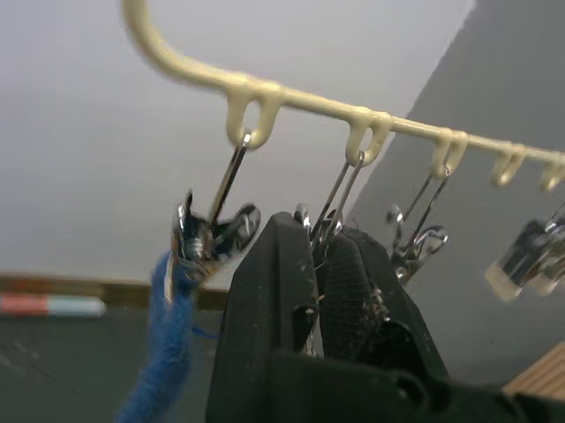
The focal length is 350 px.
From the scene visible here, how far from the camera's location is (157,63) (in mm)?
113

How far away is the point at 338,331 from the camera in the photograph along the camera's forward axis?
0.074 m

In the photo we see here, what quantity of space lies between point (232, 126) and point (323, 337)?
80 mm

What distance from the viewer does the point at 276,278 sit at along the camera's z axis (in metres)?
0.069

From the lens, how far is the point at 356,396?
46mm

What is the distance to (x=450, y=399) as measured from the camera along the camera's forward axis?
0.158ft

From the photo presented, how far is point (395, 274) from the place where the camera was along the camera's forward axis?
74 mm

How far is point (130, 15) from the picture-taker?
0.346ft

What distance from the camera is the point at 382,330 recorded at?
2.49 inches

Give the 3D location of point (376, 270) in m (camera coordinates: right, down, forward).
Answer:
(0.020, 0.013, 0.073)

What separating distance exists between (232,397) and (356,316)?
0.091ft

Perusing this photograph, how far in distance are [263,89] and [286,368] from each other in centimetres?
9.5

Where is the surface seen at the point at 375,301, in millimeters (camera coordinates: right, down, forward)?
(18, 18, 66)

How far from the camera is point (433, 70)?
824mm

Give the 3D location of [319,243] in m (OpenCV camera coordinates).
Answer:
(0.011, 0.009, 0.098)

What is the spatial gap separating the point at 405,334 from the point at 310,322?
1.7 centimetres

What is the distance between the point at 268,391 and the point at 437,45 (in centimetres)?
90.8

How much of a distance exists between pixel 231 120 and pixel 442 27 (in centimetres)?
82.2
